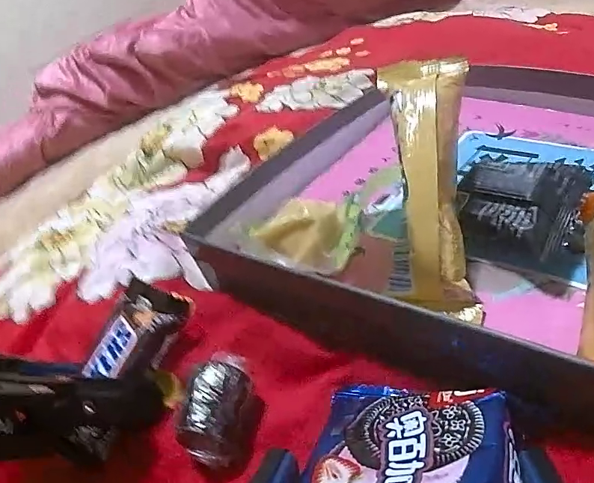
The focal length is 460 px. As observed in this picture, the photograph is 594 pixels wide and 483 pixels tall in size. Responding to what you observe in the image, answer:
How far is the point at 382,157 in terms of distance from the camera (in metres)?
0.273

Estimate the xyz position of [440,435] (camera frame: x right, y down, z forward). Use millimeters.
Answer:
(32, 44, 94)

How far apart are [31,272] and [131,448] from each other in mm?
229

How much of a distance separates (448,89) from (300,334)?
113mm

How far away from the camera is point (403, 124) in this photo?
0.170 meters

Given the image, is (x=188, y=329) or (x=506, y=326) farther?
(x=188, y=329)

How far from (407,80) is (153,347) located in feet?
0.491

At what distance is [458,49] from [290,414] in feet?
1.380

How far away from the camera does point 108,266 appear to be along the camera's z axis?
261 millimetres

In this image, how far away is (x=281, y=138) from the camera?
0.312m

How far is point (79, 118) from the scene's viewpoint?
715 millimetres

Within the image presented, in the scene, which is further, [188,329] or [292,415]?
[188,329]

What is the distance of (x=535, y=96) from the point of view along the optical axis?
0.274m

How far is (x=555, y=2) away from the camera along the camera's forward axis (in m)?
0.675

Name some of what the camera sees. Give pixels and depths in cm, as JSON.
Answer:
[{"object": "blue Oreo packet", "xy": [414, 458], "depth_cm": 9.1}, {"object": "pink quilt", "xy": [265, 9], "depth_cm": 71.6}]

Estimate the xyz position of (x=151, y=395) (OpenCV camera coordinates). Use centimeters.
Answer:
(-6.1, 5.7, 17.1)

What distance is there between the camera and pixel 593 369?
90mm

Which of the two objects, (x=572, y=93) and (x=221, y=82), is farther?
(x=221, y=82)
